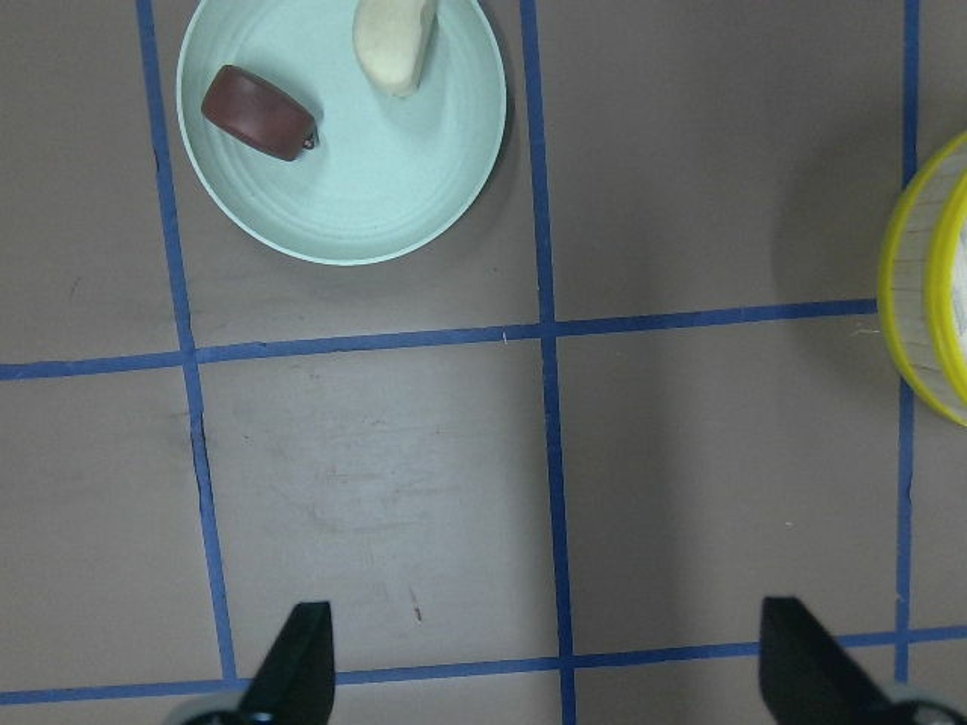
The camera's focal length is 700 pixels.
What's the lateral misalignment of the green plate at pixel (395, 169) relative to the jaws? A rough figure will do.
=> 72 mm left.
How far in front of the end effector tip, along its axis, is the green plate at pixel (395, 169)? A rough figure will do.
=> Roughly 308 mm.
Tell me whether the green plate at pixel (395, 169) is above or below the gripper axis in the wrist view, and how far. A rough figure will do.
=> 152 mm up.
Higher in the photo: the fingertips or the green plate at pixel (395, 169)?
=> The green plate at pixel (395, 169).
